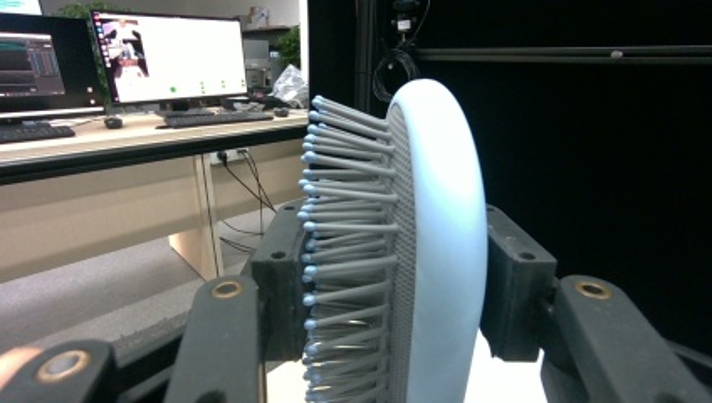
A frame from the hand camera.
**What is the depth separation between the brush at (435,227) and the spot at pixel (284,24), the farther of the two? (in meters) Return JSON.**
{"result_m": 4.785}

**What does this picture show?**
A light-blue hairbrush with grey bristles stands between the dark jaws of a gripper, with a desk and computer monitors in the background.

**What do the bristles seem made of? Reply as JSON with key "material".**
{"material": "plastic"}

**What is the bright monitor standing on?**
The bright monitor is standing on a desk.

